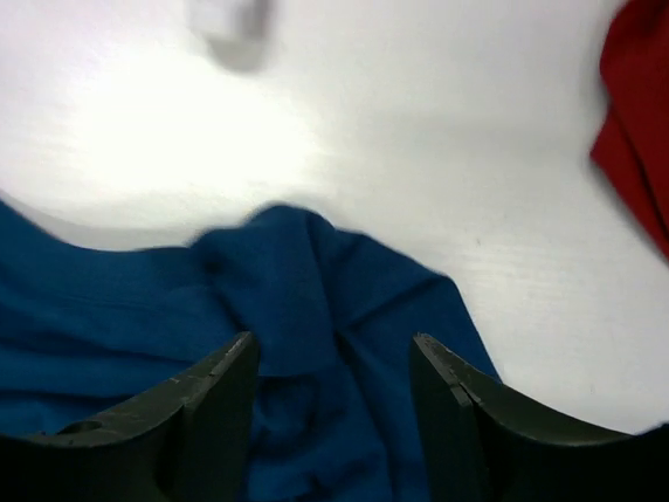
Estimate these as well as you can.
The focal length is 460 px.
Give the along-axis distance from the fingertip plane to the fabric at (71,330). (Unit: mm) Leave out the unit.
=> 37
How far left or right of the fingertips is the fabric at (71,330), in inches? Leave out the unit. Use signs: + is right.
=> -4.7
